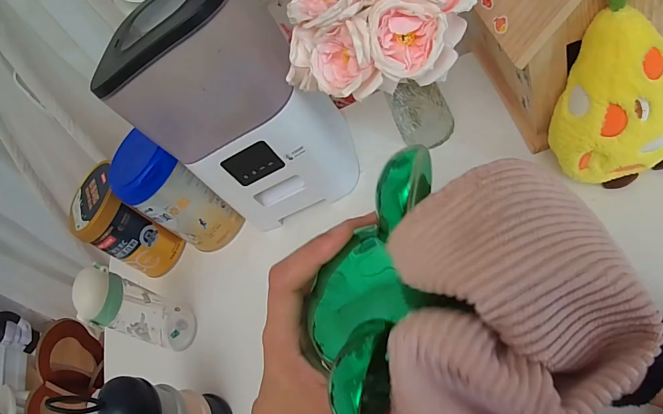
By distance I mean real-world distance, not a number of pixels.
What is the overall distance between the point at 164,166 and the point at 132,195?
60mm

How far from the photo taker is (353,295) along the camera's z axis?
0.674 feet

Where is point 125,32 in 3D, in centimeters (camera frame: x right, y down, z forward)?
(-24.2, -19.3, 39.4)

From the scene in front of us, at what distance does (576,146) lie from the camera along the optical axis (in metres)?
0.34

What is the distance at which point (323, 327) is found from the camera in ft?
0.68

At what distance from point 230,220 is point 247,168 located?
5.51 inches

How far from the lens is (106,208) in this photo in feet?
1.70

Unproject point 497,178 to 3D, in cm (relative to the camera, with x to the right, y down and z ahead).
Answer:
(6.0, -1.0, 14.0)

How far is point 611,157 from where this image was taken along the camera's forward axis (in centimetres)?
33.2

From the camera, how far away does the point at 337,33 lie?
350 millimetres

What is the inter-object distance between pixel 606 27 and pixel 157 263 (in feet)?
2.22

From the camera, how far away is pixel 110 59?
36.6cm

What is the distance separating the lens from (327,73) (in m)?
0.38

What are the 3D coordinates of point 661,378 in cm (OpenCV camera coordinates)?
(18.3, 10.1, 16.2)

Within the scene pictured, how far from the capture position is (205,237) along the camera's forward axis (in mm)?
579
